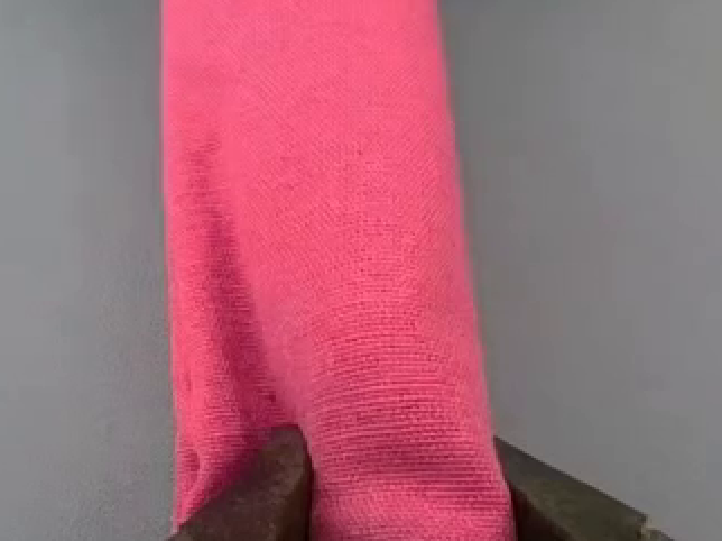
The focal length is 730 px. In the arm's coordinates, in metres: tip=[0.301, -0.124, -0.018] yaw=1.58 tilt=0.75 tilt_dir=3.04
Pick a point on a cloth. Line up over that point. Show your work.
Cloth: pixel (319, 274)
Where the gripper would land: (385, 480)
Gap right in the picture ≈ -0.012 m
Gap up in the picture ≈ 0.024 m
Picture right, in the arm's axes = (cos(yaw), sin(yaw)) = (cos(1.58), sin(1.58)) = (-0.009, 1.000)
Picture up, in the arm's axes = (-sin(yaw), cos(yaw)) = (-1.000, -0.009)
Move = gap right × picture right + gap up × picture up = -0.012 × (-0.009, 1.000) + 0.024 × (-1.000, -0.009) = (-0.024, -0.012) m
New position = tip + move = (0.301, -0.124) + (-0.024, -0.012) = (0.277, -0.136) m
Distance to move = √((-0.024)² + (-0.012)²) = 0.027 m
Already lined up (within 0.02 m)? 0.027 ≥ 0.02, so no
